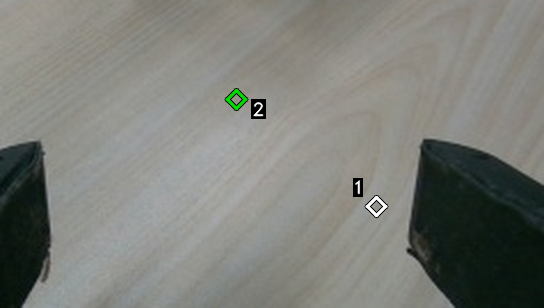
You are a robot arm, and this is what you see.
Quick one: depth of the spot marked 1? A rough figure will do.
The estimated depth of the spot marked 1 from the camera is 156 mm.

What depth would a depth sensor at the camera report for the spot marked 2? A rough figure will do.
The z-distance from the camera to the spot marked 2 is 168 mm.

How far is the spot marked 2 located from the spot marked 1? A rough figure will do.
The distance of the spot marked 2 from the spot marked 1 is about 56 mm.

